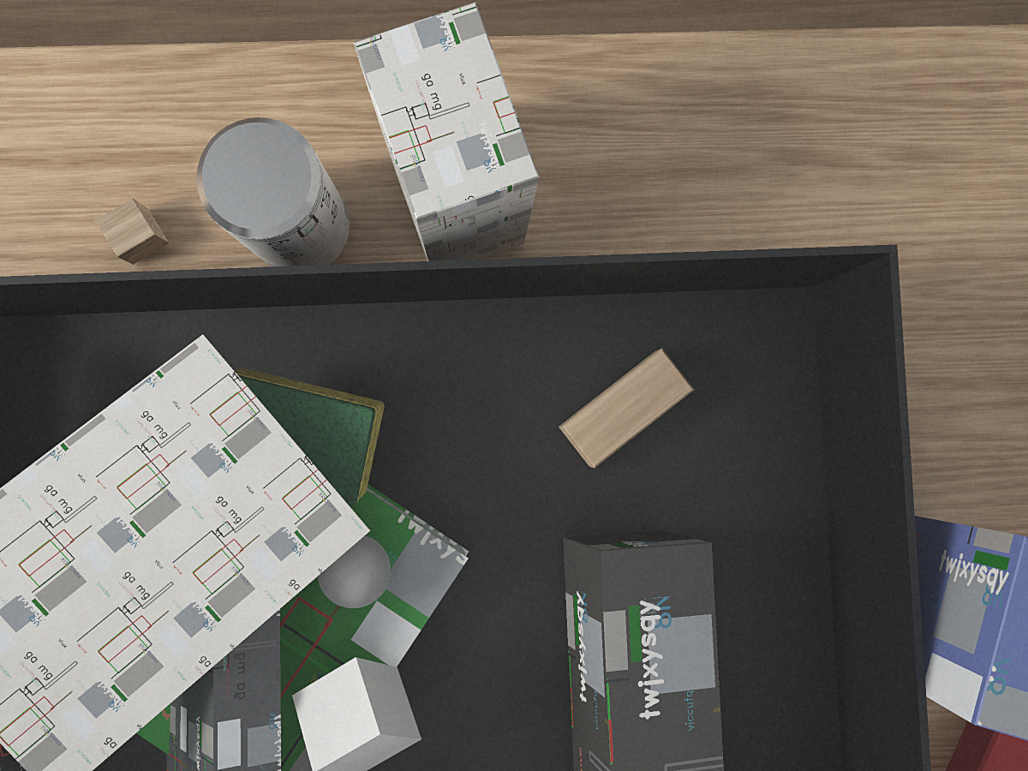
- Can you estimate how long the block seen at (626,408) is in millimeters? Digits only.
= 81
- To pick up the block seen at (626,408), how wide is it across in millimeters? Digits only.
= 33
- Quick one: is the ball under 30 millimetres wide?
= No
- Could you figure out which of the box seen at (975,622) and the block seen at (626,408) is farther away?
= block
